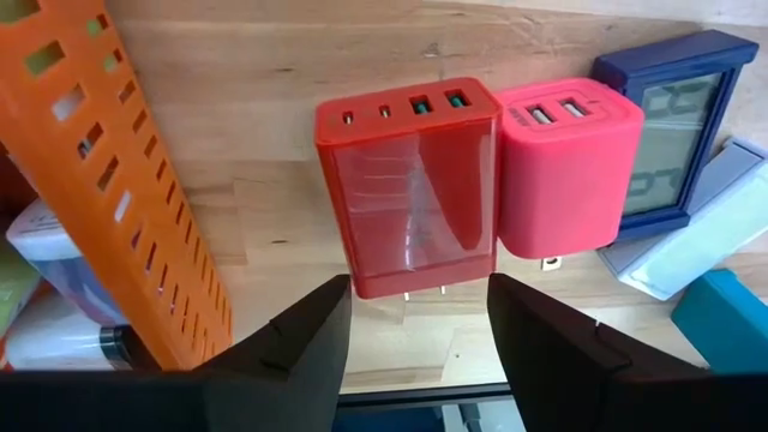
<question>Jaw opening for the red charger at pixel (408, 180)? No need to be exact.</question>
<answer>around 4cm</answer>
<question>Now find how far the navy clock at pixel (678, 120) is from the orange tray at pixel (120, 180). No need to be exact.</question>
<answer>around 14cm</answer>
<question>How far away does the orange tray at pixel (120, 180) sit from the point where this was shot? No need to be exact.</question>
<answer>around 8cm</answer>
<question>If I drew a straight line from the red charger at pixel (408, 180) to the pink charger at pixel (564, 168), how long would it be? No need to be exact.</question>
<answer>around 4cm</answer>
